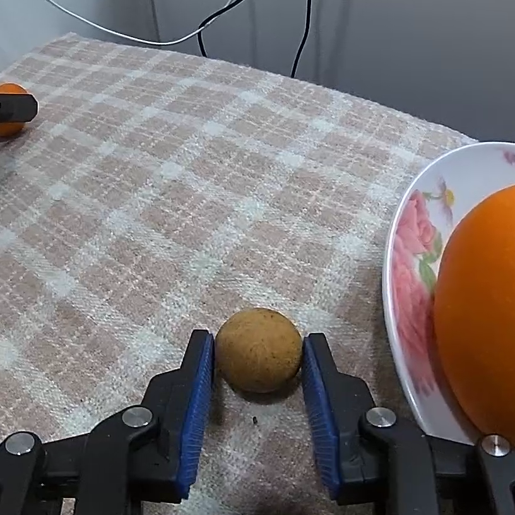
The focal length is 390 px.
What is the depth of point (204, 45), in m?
0.450
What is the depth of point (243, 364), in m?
0.112
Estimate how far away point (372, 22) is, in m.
0.330
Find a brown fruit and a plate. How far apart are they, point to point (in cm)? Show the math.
Brown fruit: pixel (259, 358), depth ~ 11.1 cm
Plate: pixel (409, 250), depth ~ 12.3 cm
Difference across the image ~ 5.9 cm
Depth difference = 12.3 - 11.1 = 1.2 cm
Straight-line distance = sqrt(difference across the image**2 + depth difference**2) = sqrt(5.9**2 + 1.2**2) = 6.0 cm
